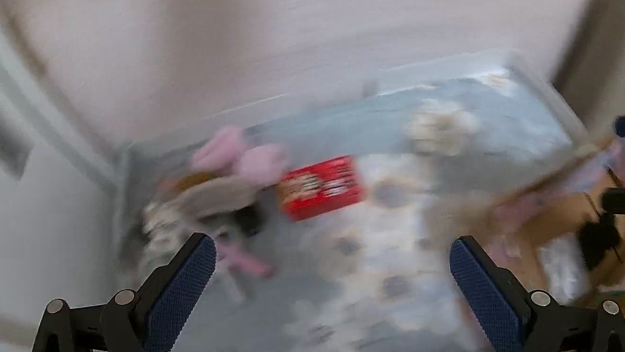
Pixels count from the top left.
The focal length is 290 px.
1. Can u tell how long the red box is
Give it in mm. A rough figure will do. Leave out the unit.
104
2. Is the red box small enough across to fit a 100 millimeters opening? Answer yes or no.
Yes
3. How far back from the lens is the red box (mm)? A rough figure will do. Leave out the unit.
363
